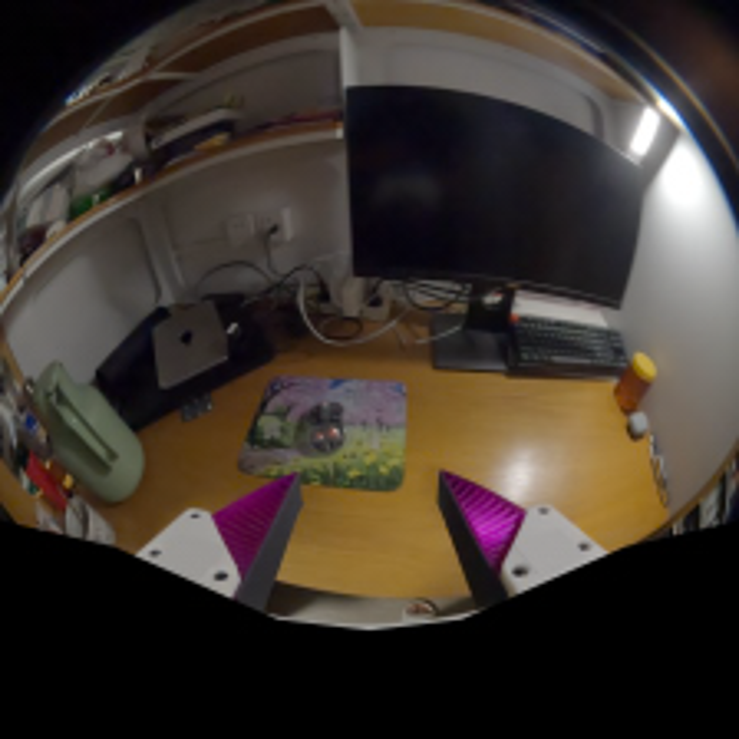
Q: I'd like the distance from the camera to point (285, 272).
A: 75 cm.
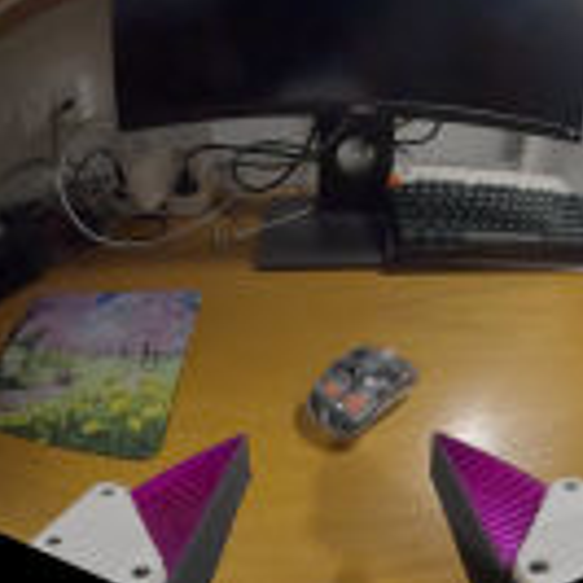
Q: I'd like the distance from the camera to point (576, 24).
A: 26 cm.
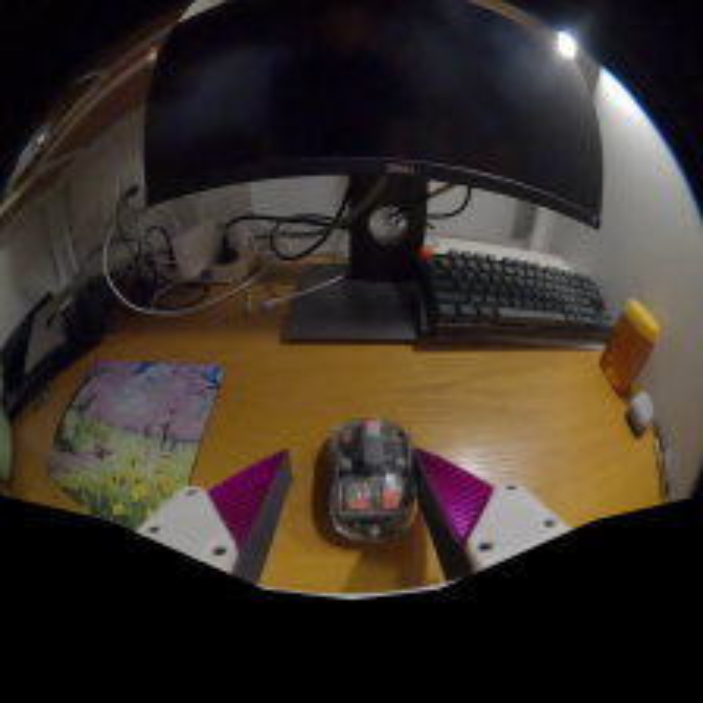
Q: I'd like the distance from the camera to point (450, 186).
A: 26 cm.
